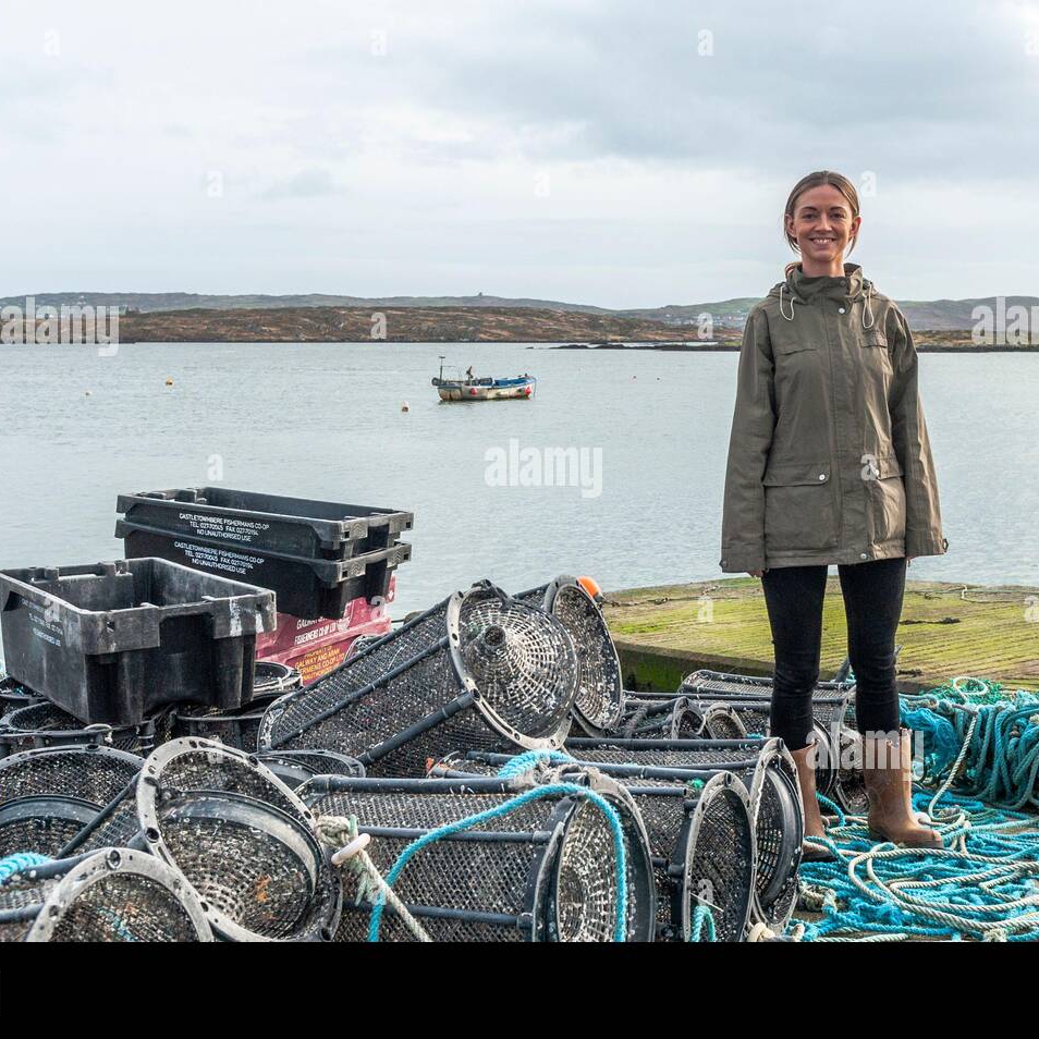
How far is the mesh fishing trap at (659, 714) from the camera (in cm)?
482.4
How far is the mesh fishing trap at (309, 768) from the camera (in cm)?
413.7
